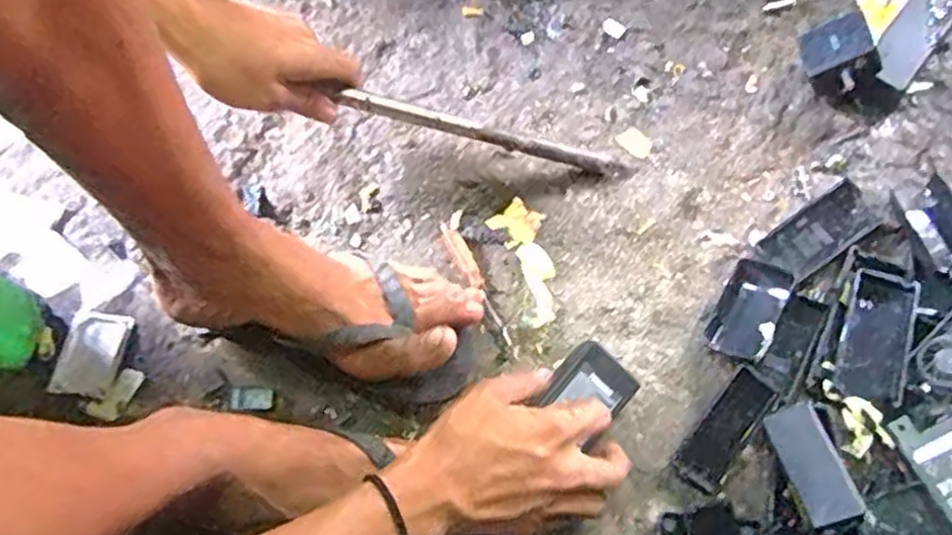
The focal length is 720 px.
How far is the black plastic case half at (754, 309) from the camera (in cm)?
55.6
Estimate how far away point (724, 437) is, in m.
0.53
